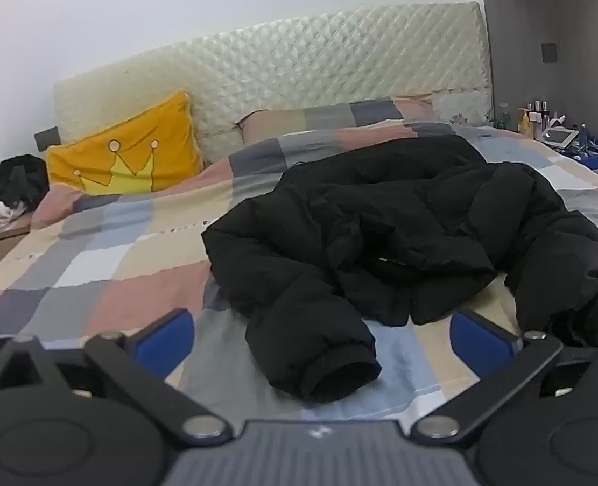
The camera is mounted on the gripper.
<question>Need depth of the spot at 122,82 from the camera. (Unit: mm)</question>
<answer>1287 millimeters</answer>
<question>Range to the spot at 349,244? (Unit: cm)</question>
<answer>54.3 centimeters</answer>
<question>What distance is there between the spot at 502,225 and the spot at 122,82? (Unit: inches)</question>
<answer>53.0 inches</answer>
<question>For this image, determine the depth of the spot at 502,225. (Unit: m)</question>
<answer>0.517 meters</answer>
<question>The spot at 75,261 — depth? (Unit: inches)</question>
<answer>34.3 inches</answer>
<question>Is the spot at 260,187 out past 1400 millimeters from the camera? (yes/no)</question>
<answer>No</answer>
